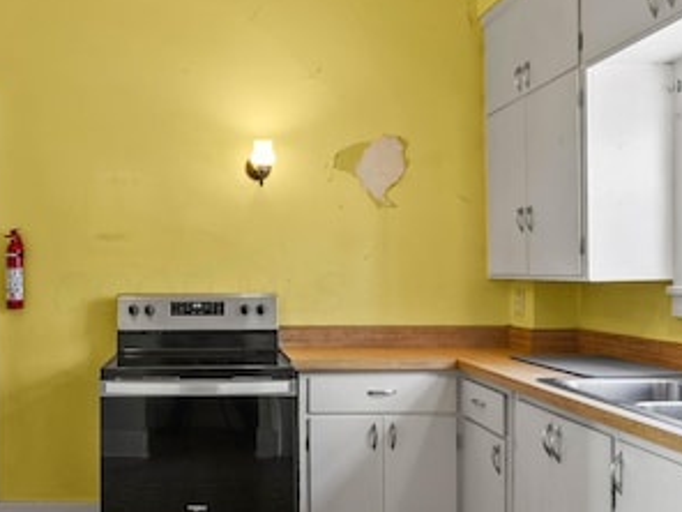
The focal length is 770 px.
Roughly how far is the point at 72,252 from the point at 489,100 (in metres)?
1.94

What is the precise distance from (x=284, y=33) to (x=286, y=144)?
1.62ft

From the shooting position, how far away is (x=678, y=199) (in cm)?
281

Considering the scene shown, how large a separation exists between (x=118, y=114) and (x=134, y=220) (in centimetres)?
48

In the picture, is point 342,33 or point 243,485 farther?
point 342,33

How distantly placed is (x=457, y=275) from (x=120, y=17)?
6.23 ft

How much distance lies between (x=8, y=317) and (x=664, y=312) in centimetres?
258

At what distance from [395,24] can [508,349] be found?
1528mm

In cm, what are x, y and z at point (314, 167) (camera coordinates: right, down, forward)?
(-13, -39, 350)

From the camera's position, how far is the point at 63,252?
3270 millimetres

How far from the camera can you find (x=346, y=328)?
349 cm

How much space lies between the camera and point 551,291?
11.3 ft

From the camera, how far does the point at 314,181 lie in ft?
11.5

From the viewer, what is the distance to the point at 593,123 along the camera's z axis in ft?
9.07

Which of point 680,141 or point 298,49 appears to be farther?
point 298,49

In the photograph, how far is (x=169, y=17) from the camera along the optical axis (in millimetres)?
3398

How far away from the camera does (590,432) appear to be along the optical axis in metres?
2.11

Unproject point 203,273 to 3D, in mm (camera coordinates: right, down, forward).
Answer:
(-619, 78, 3389)

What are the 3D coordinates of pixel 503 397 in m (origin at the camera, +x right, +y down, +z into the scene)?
(0.52, 0.48, 2.68)

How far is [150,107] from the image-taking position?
3368 mm
